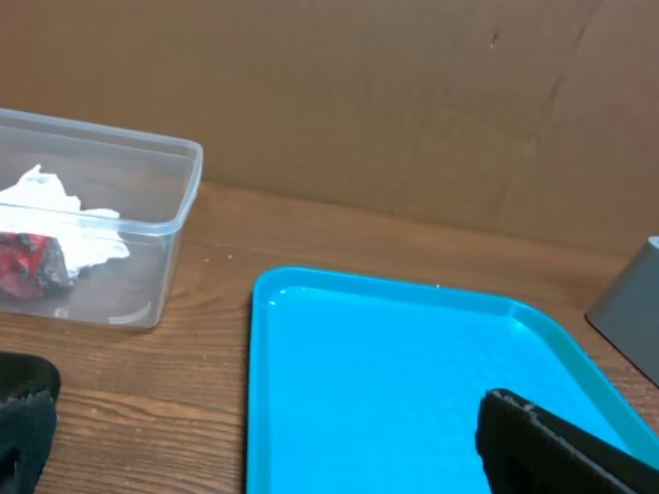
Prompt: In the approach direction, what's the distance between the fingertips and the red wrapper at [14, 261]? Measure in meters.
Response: 0.200 meters

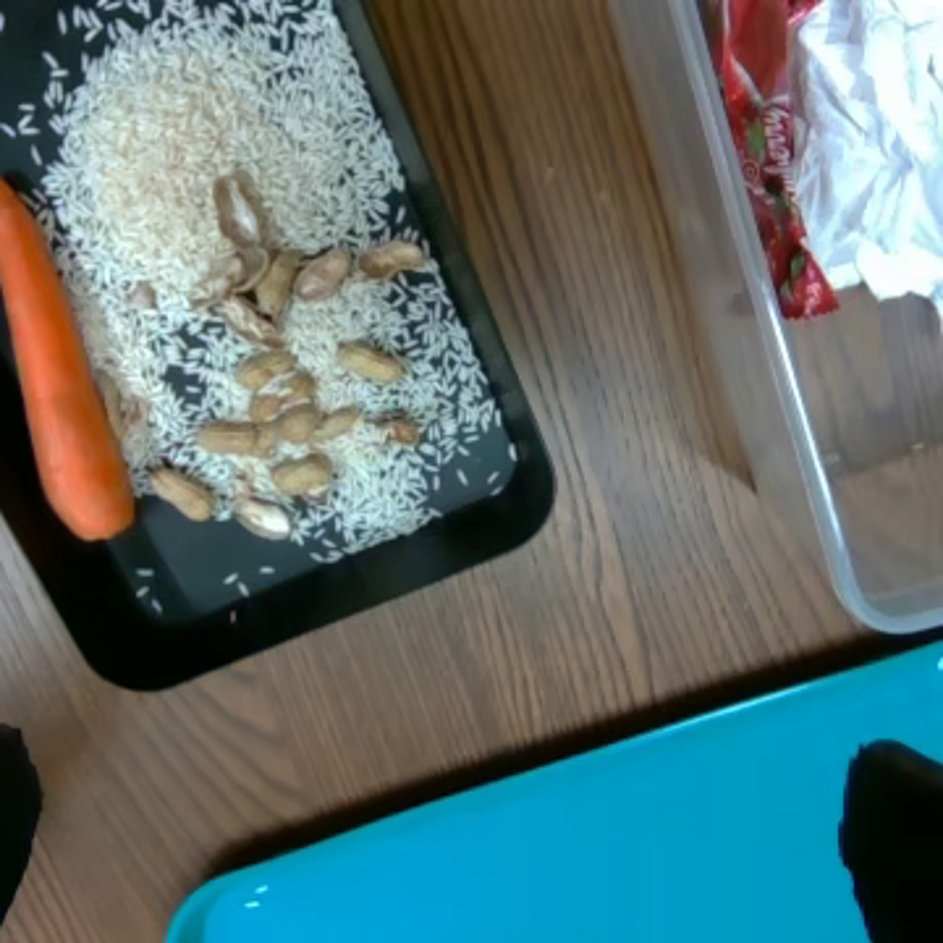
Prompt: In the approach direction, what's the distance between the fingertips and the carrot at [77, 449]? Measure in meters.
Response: 0.209 meters

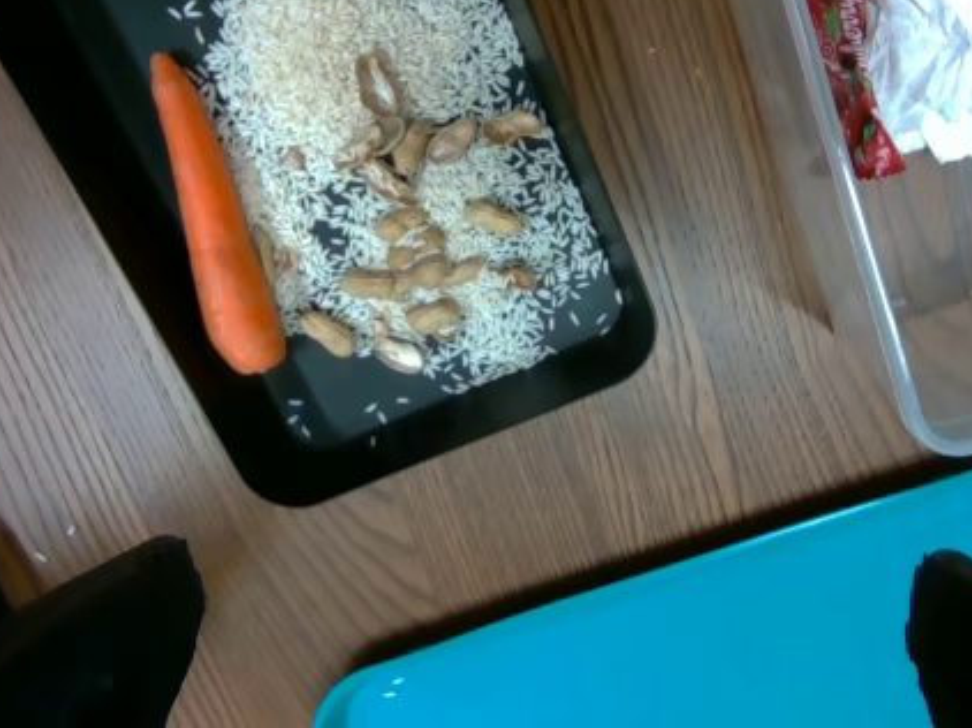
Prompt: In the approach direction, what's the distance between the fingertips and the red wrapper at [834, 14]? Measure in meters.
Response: 0.222 meters

